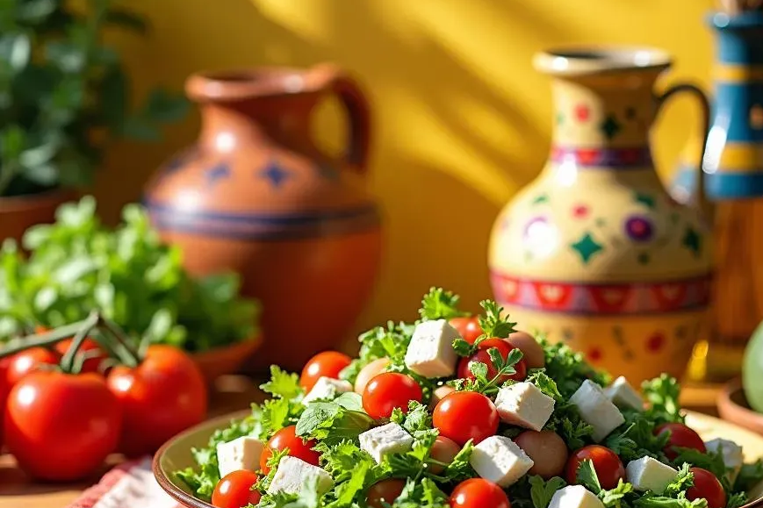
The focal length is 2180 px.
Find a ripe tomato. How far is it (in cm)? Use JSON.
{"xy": [62, 424], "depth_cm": 114.2}
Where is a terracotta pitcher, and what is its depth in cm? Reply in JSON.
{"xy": [606, 223], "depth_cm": 125.7}
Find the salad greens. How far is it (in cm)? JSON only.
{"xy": [442, 473], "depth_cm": 98.0}
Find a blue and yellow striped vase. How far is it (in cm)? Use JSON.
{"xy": [751, 197], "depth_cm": 134.3}
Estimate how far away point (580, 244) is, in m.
1.254
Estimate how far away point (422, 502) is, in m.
0.964
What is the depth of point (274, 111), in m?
1.381
